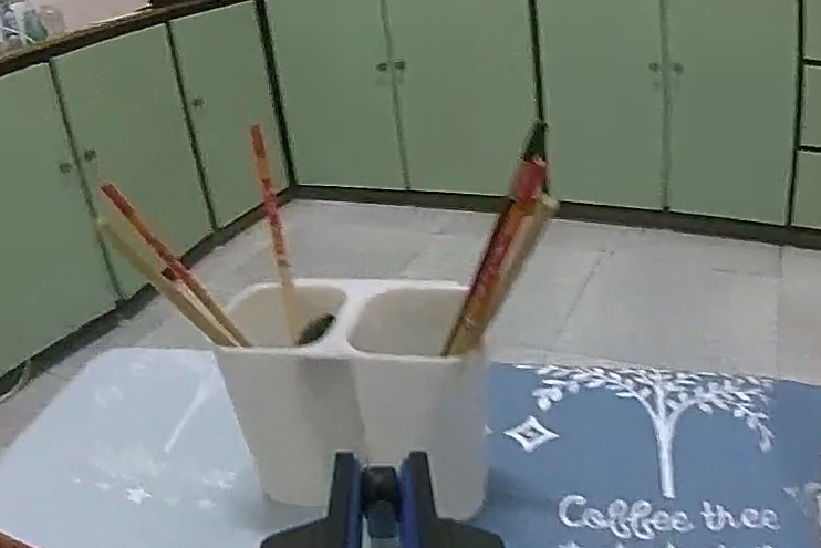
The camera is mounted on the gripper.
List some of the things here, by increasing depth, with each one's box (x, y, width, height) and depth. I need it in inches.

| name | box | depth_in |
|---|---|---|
| green cabinet | [54, 24, 157, 272] | 66.8 |
| green cabinet | [169, 2, 120, 225] | 79.0 |

